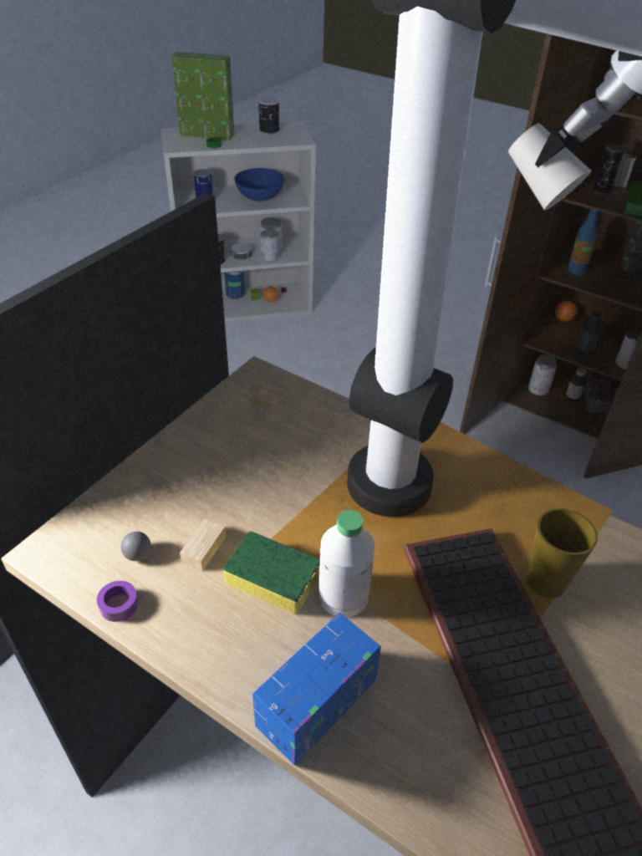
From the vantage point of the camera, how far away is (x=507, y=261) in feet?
6.841

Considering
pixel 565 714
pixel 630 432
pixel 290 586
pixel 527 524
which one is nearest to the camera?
pixel 565 714

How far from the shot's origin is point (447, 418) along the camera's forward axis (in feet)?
8.534

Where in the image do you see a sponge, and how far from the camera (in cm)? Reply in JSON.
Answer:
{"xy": [272, 572], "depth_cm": 91.0}

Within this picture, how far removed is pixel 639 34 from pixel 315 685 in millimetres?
804

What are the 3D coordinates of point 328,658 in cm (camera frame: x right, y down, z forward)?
(0.8, 25.1, 77.7)

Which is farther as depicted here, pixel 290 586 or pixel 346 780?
pixel 290 586

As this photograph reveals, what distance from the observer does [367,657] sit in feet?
2.556

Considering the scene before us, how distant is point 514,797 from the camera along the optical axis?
73.8 cm

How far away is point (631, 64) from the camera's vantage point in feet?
3.086

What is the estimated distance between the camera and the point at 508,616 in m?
0.892

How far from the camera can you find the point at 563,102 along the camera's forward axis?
1859 mm

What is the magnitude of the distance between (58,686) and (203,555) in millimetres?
598

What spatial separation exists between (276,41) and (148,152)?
4.882 ft

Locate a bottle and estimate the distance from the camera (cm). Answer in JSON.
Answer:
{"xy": [346, 566], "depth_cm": 83.2}

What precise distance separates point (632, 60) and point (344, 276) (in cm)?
239.5

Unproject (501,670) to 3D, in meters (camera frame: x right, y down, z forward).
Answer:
(0.212, 0.285, 0.838)

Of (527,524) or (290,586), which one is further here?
(527,524)

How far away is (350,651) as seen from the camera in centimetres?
78.4
